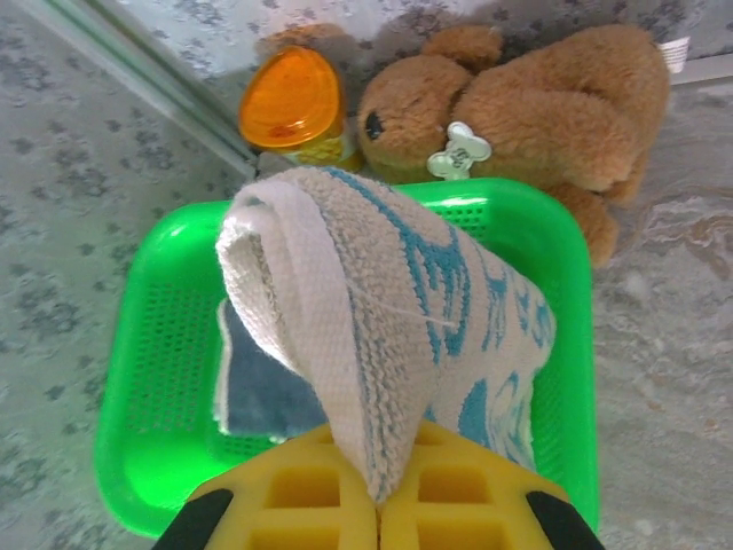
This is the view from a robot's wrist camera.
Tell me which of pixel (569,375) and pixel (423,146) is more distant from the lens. pixel (423,146)
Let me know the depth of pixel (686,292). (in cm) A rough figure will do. 33
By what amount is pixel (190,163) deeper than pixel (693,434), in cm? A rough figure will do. 18
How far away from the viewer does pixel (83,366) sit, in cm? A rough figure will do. 36
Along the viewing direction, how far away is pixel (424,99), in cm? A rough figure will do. 33
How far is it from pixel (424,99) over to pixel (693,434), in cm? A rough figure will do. 31
